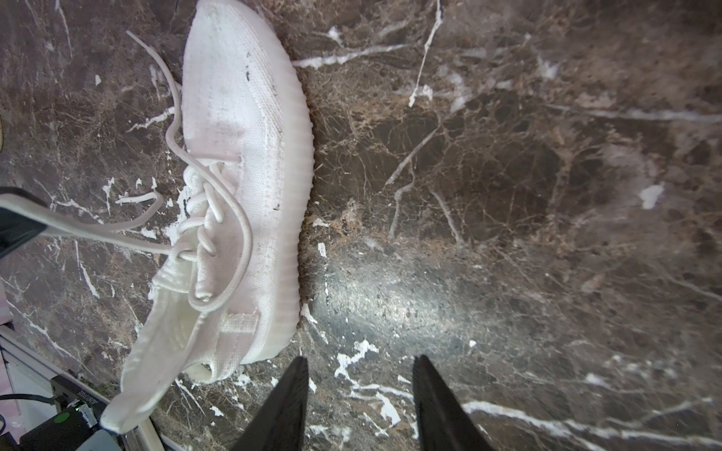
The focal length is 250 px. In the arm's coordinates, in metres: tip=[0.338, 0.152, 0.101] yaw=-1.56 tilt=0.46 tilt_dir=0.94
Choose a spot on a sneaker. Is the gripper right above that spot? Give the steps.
Sneaker: pixel (222, 321)
Where the gripper would land: (404, 278)
Gap right in the picture: about -0.107 m
Gap up in the picture: about -0.022 m
Picture right, in the arm's axes = (cos(yaw), sin(yaw)) = (cos(-1.56), sin(-1.56)) = (0.011, -1.000)
Picture up, in the arm's axes = (-sin(yaw), cos(yaw)) = (1.000, 0.011)
Move = gap right * picture right + gap up * picture up = -0.107 * (0.011, -1.000) + (-0.022) * (1.000, 0.011) = (-0.023, 0.107) m
New position = tip + move = (0.338, 0.152) + (-0.023, 0.107) = (0.315, 0.259) m
Distance to move = sqrt((-0.023)^2 + 0.107^2) = 0.109 m
Lined up (within 0.02 m)? 0.109 >= 0.02, so no
